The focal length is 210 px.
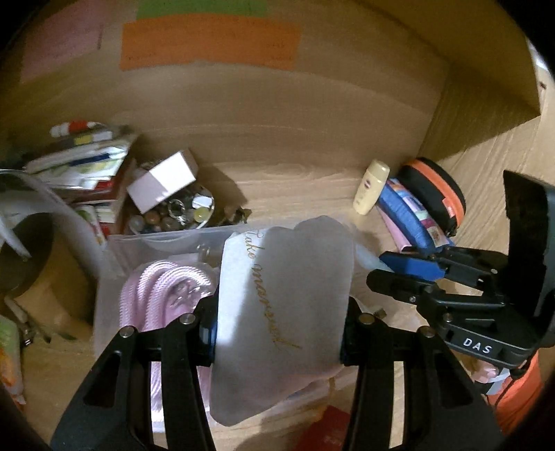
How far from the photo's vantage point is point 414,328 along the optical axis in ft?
0.716

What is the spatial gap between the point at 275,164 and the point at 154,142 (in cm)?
17.5

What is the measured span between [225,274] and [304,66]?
0.845 feet

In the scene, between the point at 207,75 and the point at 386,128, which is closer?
the point at 207,75

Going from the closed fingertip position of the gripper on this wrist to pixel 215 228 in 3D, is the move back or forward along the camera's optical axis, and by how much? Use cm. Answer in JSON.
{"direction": "forward", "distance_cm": 5.9}

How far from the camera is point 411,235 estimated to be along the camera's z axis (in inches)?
11.56

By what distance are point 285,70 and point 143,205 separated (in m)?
0.227

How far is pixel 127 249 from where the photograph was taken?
16.3 centimetres

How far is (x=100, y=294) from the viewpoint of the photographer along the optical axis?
0.372 ft

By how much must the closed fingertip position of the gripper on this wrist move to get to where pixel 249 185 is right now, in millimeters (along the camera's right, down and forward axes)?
(-42, -94, 186)

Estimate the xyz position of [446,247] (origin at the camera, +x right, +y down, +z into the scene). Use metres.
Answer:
(0.157, 0.021, 0.152)

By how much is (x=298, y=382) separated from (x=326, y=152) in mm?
313

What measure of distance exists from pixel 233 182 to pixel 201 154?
0.065m

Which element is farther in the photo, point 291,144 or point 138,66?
point 291,144

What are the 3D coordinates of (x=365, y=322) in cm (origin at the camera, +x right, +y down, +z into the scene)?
(3.6, 4.0, 7.6)

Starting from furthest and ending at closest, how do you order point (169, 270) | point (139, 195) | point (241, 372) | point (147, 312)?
1. point (139, 195)
2. point (169, 270)
3. point (147, 312)
4. point (241, 372)

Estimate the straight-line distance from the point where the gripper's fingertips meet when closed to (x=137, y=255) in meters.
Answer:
0.142

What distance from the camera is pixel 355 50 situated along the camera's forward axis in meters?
0.204

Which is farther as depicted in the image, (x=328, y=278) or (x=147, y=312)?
(x=147, y=312)

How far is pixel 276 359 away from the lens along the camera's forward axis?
0.235 feet

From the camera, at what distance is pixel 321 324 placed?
77 millimetres

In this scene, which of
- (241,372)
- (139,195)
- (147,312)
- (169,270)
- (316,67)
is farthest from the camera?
(316,67)

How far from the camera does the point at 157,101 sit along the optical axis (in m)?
0.188

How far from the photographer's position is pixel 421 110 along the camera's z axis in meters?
0.299

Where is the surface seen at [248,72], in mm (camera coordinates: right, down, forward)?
(-34, -178, 202)

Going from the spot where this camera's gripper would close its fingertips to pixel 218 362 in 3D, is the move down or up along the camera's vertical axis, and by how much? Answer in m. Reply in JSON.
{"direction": "down", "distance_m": 0.019}

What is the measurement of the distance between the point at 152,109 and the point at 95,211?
133 millimetres
